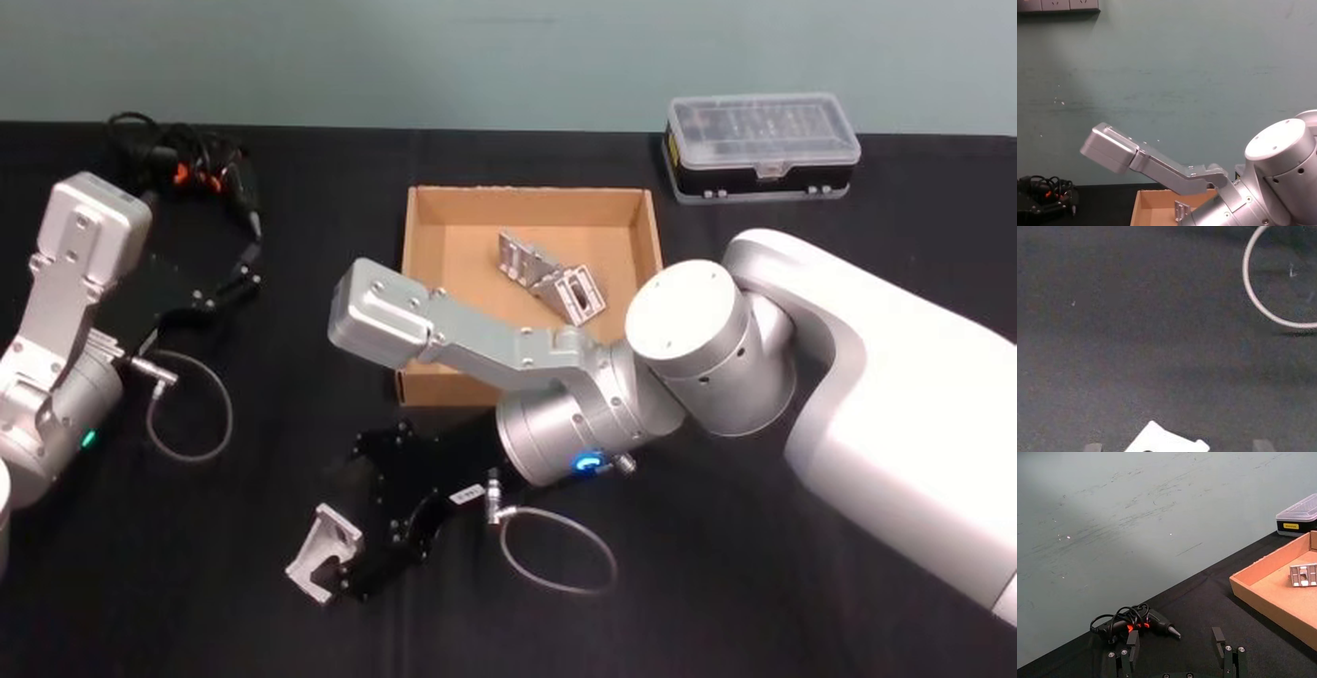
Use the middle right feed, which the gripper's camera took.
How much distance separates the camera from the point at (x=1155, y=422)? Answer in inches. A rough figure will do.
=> 9 inches
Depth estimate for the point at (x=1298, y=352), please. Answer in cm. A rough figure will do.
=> 25 centimeters
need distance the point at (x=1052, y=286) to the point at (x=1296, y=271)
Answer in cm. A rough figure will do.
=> 19 centimeters
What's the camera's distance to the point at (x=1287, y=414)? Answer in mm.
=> 233 millimeters
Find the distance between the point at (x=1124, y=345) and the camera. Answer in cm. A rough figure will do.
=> 26 centimeters
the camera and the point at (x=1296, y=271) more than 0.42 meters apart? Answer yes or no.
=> No
